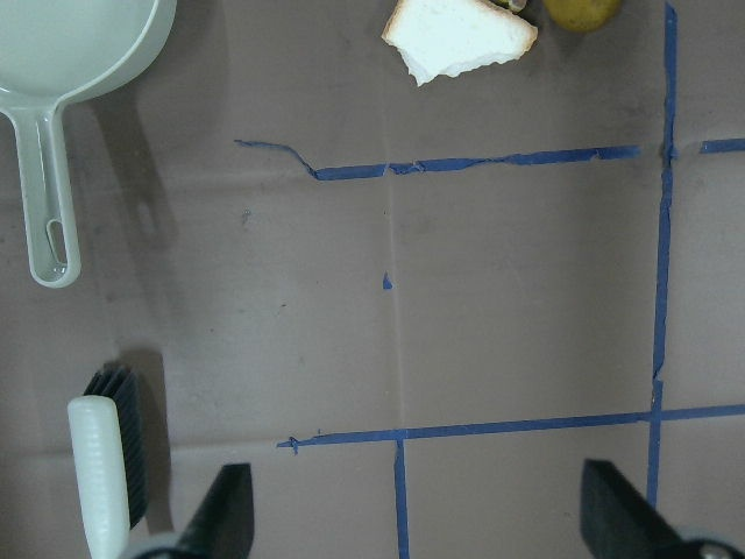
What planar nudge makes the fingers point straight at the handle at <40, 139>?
Left 0.248 meters, up 0.131 meters.
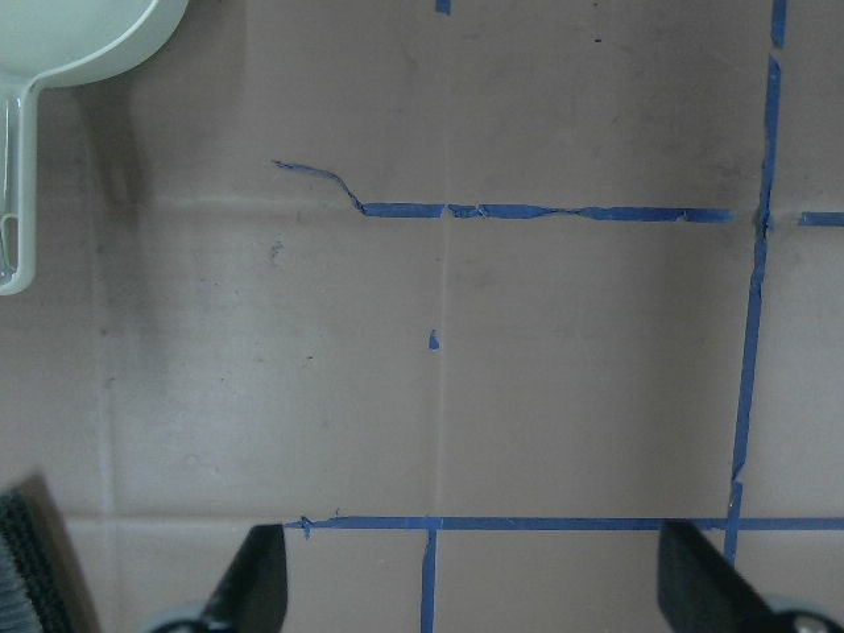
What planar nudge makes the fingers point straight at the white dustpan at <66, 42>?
Left 0.260 meters, up 0.217 meters.
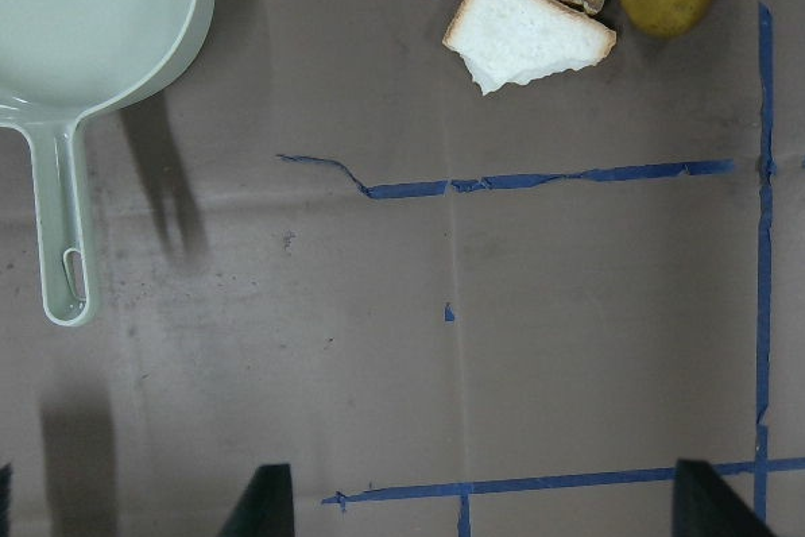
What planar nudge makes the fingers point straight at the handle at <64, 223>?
Left 0.244 meters, up 0.049 meters.
